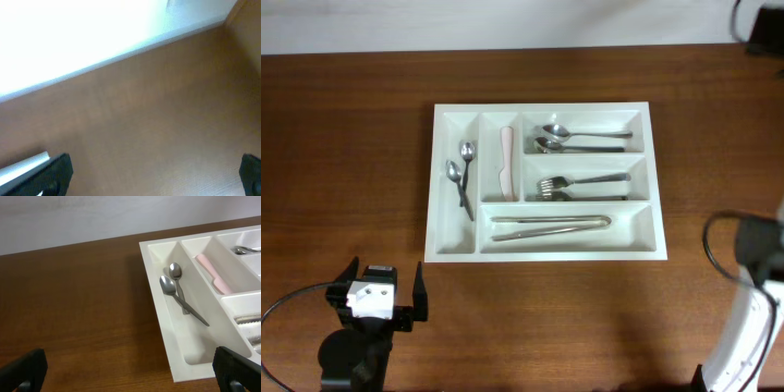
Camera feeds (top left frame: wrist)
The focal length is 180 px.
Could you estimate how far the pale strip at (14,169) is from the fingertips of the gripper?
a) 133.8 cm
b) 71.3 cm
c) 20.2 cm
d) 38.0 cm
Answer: d
